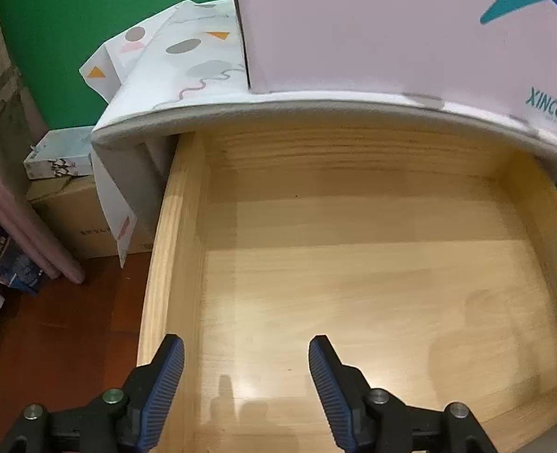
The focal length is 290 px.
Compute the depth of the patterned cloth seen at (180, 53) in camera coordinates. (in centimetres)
18.4
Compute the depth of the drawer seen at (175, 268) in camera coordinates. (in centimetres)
15.7
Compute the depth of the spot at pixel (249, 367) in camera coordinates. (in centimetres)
17.9
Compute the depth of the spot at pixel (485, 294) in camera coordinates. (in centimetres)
20.8
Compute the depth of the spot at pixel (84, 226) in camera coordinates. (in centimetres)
47.2
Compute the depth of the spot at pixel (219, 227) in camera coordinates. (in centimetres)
24.6
